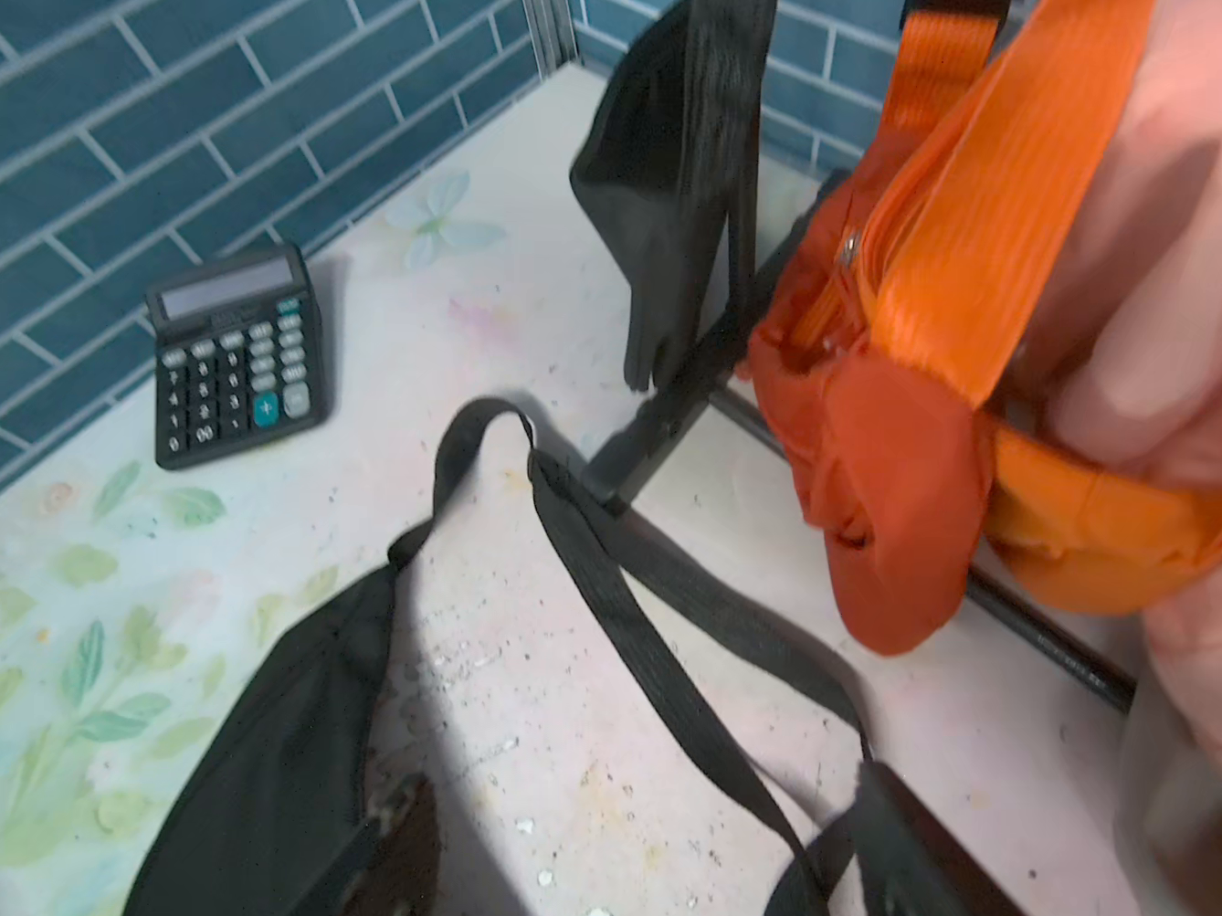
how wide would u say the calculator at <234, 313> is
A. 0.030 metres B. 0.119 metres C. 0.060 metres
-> B. 0.119 metres
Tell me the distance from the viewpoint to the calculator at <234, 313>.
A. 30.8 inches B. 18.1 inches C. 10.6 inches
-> B. 18.1 inches
